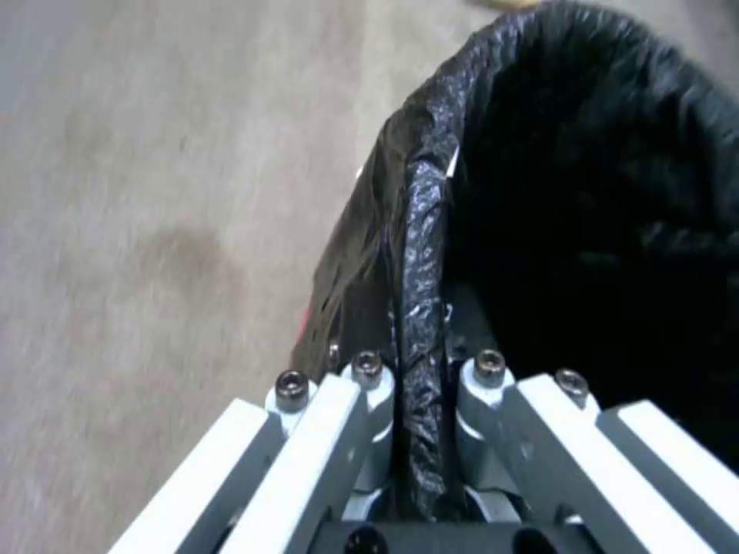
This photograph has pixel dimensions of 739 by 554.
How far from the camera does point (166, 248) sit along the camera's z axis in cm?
38.8

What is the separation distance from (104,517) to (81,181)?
9.95 inches

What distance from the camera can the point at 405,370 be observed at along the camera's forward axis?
9.2 centimetres

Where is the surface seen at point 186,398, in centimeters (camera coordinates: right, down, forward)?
(-17.0, 8.6, 34.9)

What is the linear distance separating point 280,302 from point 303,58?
0.265 metres

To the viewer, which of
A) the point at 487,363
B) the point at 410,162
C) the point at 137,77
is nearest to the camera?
the point at 487,363

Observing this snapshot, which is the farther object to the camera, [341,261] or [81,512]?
[81,512]

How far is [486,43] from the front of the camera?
0.134 metres

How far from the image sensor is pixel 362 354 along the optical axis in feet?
0.304

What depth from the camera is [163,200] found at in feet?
1.324

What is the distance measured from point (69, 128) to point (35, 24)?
0.123 m

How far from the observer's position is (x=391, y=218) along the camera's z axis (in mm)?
114

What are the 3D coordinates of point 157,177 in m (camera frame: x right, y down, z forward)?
(-0.233, -0.081, 0.410)

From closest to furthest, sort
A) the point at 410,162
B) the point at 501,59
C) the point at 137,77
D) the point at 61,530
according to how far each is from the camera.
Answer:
the point at 410,162, the point at 501,59, the point at 61,530, the point at 137,77

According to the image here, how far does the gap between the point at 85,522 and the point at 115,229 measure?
8.04 inches

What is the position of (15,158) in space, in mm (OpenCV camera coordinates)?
(-364, -91, 382)

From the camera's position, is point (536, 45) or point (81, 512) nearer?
point (536, 45)

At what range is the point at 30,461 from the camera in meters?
0.307

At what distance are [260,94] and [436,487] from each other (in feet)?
1.531

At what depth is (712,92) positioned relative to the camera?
147 mm

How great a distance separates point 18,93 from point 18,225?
0.422 ft

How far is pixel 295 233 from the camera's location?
0.425 m

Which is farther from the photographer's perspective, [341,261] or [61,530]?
[61,530]
